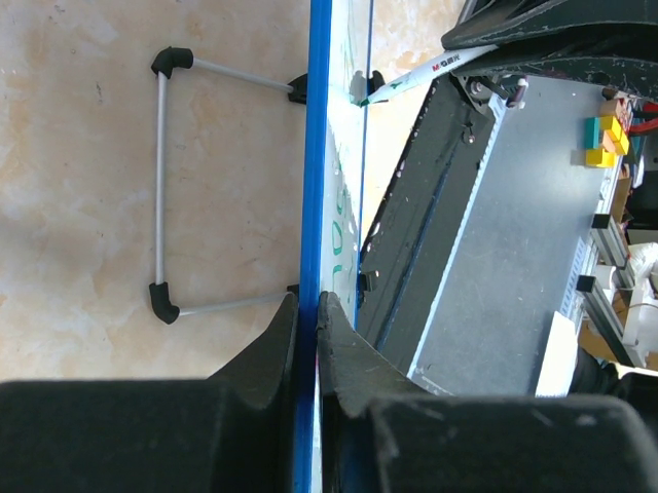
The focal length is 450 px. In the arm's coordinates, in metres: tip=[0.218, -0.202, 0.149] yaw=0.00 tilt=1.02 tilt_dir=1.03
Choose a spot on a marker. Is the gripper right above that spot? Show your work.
Marker: at (448, 61)
Where the gripper would land: (152, 270)
Error right in the picture: about 0.119 m
Error up in the picture: about 0.116 m
Picture right, in the arm's axes = (cos(yaw), sin(yaw)) = (cos(0.00), sin(0.00)) = (1.000, 0.000)
Picture up, in the arm's axes = (-sin(yaw), cos(yaw)) = (0.000, 1.000)
Move = error right * picture right + error up * picture up = 0.119 * (1.000, 0.000) + 0.116 * (0.000, 1.000) = (0.119, 0.116) m
Goal = tip + move = (0.218, -0.202) + (0.119, 0.116) = (0.337, -0.086) m
Length of the move = sqrt(0.119^2 + 0.116^2) = 0.166 m
Lined up (within 0.02 m)? 0.166 >= 0.02, so no
